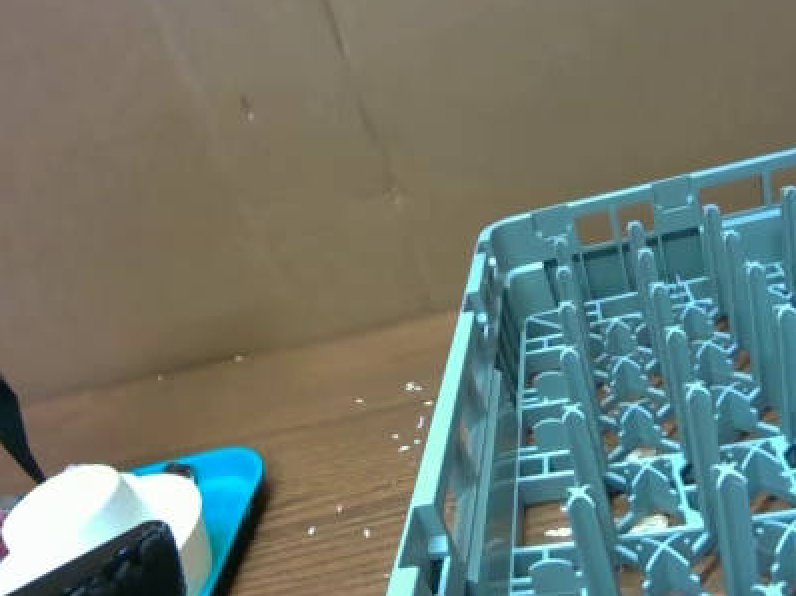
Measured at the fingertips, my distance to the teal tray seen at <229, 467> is 42.8 cm.
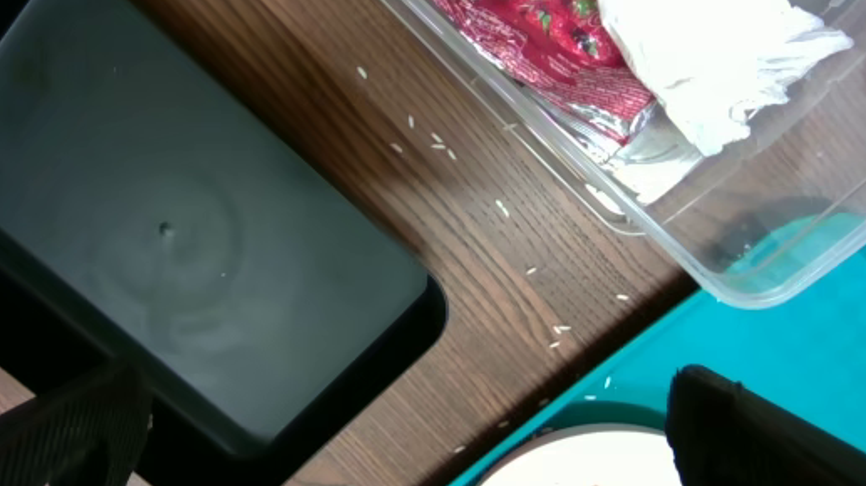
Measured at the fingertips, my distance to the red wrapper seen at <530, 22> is 18.5 cm.
